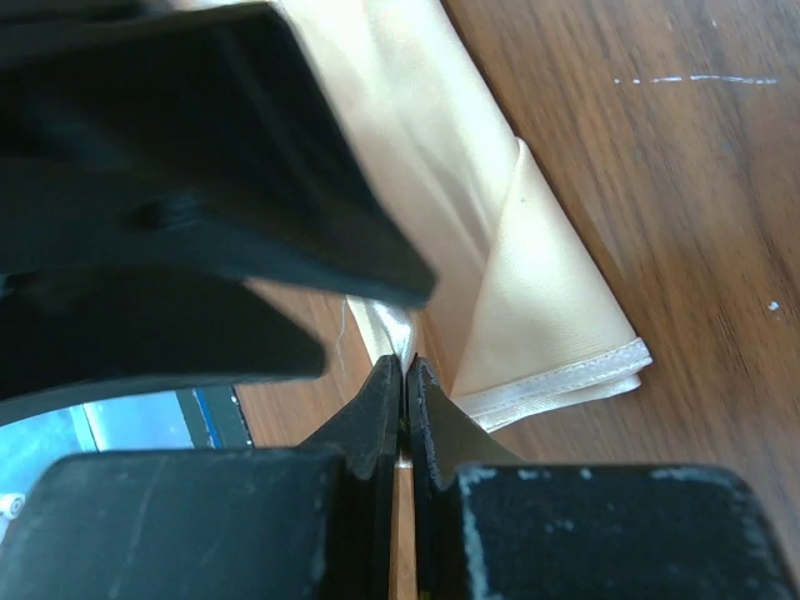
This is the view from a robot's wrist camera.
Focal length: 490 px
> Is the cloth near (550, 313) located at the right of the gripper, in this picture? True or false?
true
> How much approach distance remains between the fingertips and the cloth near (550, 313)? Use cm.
~1.9 cm
